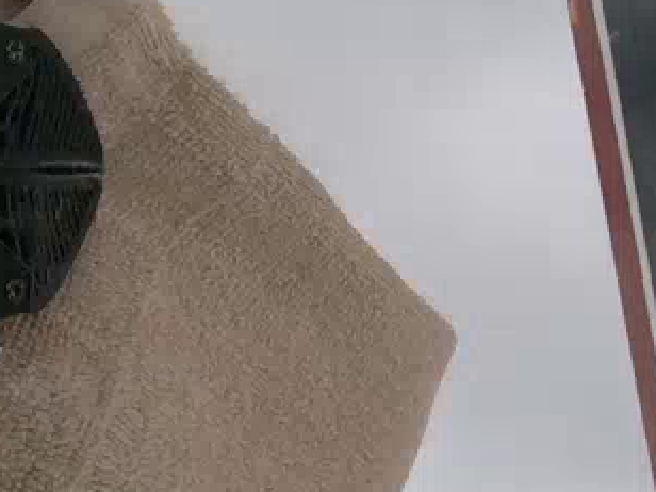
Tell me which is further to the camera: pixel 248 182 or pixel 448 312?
pixel 448 312

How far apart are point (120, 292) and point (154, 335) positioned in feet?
0.054

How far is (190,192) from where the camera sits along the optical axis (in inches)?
10.12

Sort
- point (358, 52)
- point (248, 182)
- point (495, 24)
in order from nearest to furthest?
1. point (248, 182)
2. point (358, 52)
3. point (495, 24)

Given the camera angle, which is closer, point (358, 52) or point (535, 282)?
point (358, 52)

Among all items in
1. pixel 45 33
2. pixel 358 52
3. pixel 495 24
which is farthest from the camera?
pixel 495 24

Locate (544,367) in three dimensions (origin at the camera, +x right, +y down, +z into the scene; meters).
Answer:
(0.120, 0.067, 0.464)

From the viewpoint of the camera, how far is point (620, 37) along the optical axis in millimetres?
3094

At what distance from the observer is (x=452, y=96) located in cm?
39.1

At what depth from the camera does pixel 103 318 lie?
23.3cm

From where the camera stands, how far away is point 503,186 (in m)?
0.432

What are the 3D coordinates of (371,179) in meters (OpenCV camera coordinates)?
(0.018, -0.027, 0.338)

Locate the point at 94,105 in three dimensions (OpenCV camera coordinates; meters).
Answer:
(-0.064, -0.039, 0.233)

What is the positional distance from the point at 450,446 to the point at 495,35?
207 mm

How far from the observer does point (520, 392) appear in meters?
0.442

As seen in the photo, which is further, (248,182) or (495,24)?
(495,24)

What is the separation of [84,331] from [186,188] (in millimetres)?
53

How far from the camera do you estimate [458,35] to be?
0.396 m

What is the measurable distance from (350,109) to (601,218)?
0.273 m

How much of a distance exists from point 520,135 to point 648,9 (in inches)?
132.42

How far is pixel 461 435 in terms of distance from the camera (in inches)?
15.38

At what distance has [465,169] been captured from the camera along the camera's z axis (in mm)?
399

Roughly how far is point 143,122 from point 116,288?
0.161 feet
